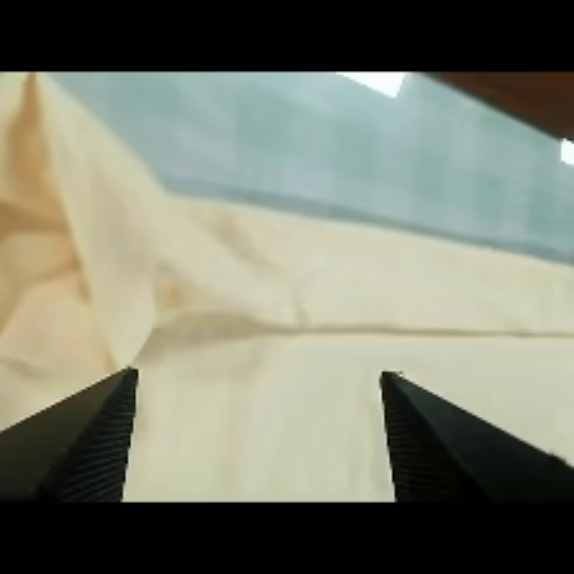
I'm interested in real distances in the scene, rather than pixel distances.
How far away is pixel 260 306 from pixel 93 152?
12.8 cm

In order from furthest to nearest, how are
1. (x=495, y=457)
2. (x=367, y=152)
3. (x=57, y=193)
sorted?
(x=367, y=152) > (x=57, y=193) > (x=495, y=457)

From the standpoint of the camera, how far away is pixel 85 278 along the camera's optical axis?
0.303 meters

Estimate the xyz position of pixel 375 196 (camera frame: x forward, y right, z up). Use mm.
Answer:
(418, 73, 69)

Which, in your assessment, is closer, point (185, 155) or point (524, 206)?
point (185, 155)

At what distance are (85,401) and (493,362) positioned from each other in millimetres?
463

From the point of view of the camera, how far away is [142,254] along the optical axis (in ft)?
1.047

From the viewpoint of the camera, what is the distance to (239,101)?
351 mm

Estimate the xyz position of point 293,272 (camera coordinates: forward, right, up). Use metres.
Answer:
(0.378, 0.016, 0.015)

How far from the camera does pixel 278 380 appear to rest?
0.379 metres

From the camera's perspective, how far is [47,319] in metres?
0.293

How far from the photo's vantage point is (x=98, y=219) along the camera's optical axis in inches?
12.04

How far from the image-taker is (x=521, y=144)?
51.5cm

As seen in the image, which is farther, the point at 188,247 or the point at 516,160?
the point at 516,160

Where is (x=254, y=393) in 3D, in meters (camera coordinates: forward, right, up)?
(0.369, -0.007, -0.058)

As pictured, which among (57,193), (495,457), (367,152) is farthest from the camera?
(367,152)

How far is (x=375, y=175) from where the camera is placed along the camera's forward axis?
417mm

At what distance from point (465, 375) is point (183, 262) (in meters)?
0.268

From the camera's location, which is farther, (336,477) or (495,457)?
(336,477)

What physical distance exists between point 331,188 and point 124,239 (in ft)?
0.478

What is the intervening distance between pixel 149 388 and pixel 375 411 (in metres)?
0.174

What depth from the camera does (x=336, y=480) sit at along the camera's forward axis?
41.6 cm

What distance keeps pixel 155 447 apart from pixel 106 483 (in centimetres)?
24.0
